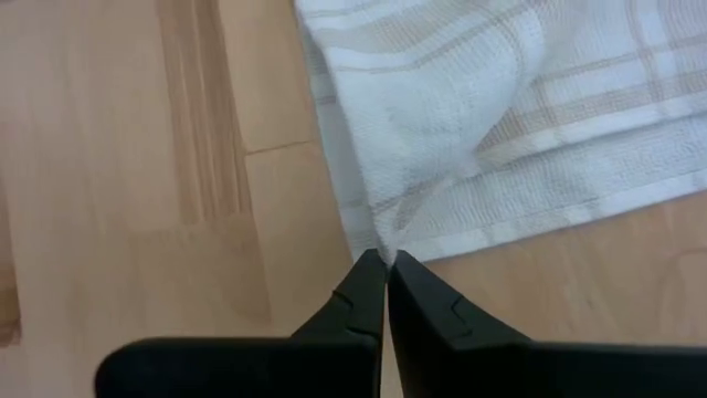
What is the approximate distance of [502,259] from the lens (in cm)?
12.6

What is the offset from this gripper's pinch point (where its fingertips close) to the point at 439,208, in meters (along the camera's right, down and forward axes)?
(0.020, -0.015, 0.018)

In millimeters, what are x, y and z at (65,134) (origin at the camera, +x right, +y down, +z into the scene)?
(-112, -25, 138)

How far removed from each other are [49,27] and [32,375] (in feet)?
0.44

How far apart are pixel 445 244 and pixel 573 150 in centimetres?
5.6

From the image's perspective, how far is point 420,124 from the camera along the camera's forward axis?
12.0 cm

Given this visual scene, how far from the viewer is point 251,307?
13.0cm

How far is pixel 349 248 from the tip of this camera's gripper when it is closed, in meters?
0.02

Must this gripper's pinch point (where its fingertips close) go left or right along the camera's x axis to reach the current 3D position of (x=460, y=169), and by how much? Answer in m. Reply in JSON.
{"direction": "right", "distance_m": 0.027}

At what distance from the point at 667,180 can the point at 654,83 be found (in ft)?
0.11

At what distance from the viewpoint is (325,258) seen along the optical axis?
129 millimetres

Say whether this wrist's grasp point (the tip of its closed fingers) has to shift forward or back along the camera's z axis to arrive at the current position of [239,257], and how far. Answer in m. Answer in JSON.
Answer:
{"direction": "forward", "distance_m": 0.022}

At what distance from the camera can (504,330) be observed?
0.06 meters

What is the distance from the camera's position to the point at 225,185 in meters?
0.13

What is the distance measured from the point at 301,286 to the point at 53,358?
0.10 meters

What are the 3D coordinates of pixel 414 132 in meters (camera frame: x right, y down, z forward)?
(0.020, -0.023, 0.120)

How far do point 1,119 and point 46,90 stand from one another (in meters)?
0.02

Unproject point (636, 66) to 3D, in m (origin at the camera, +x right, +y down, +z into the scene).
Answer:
(0.101, -0.047, 0.126)

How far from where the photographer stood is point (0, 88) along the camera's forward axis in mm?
140

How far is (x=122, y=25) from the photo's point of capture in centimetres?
13.9

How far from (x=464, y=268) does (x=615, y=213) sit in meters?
0.06

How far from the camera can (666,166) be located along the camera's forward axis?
0.406 ft
